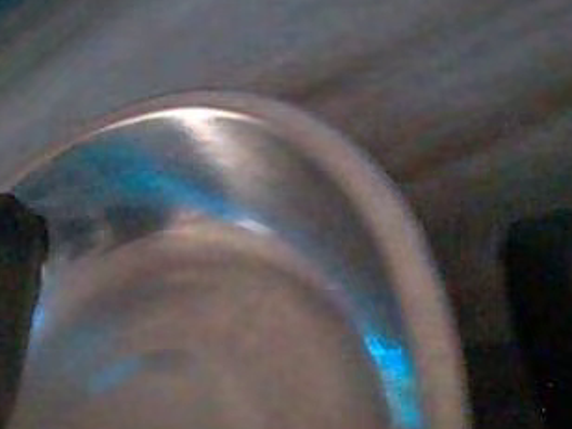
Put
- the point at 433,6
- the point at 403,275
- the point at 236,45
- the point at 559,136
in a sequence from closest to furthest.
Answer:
the point at 403,275 → the point at 559,136 → the point at 433,6 → the point at 236,45

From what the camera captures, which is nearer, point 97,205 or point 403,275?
point 403,275

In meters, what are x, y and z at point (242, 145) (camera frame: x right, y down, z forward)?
(-0.008, -0.012, 0.131)

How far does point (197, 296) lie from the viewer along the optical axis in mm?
142

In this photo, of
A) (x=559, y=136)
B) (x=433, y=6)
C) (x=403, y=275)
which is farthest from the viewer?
(x=433, y=6)

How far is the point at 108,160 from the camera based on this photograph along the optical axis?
5.89 inches

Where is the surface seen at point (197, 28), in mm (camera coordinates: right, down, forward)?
(-23, -48, 189)

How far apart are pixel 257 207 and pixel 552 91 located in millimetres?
53

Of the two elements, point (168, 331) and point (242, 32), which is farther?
point (242, 32)

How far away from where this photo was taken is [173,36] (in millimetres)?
193

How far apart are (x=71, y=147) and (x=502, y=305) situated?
0.294 feet

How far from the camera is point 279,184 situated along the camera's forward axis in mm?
127

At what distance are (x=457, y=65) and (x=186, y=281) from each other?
64 mm

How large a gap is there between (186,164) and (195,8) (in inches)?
2.68

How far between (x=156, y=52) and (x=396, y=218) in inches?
4.66

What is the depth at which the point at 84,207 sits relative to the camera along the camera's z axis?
0.508 feet

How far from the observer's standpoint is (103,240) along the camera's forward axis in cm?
15.6

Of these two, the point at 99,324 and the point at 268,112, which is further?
the point at 99,324

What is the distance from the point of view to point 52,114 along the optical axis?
8.34 inches

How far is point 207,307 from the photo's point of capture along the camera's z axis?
5.48 inches

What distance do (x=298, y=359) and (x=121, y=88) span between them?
0.104 metres

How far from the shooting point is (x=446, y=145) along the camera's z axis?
125mm

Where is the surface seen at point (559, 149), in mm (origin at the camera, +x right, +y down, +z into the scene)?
(39, -9, 111)
